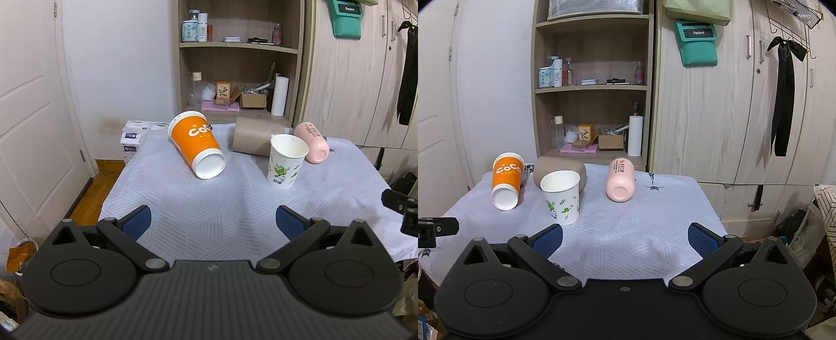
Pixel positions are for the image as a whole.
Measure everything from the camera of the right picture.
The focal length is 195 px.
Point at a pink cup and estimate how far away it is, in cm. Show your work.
Location: (620, 180)
Endpoints: (607, 179), (634, 180)
Size in the image = sqrt((634 - 607)^2 + (180 - 179)^2) = 27 px
Actual size ≈ 5.7 cm
Distance = focal length * actual size / size in the image = 195 * 5.7 / 27 = 41.2 cm
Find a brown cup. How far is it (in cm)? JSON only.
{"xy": [558, 163], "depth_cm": 39.3}
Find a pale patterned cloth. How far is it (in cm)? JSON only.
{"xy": [640, 222], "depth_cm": 34.8}
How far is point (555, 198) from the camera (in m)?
0.30
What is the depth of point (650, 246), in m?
0.29
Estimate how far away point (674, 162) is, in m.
0.75
